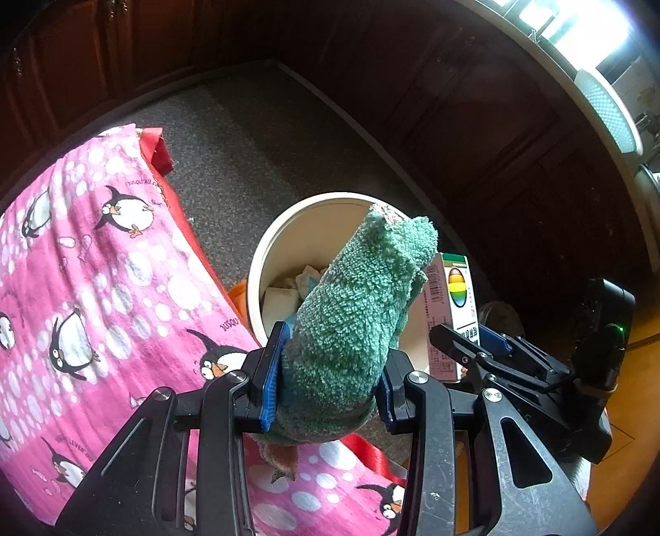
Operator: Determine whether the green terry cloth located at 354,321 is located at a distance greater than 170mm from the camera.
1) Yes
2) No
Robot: 2
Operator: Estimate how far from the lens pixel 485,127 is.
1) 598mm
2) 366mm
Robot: 1
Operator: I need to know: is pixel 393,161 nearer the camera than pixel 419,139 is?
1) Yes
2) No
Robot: 2
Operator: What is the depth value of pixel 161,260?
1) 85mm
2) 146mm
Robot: 2
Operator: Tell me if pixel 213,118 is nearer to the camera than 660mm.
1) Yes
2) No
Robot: 2
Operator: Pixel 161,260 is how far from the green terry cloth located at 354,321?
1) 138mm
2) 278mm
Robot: 1
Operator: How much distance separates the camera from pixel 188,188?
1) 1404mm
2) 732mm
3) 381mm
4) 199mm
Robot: 2
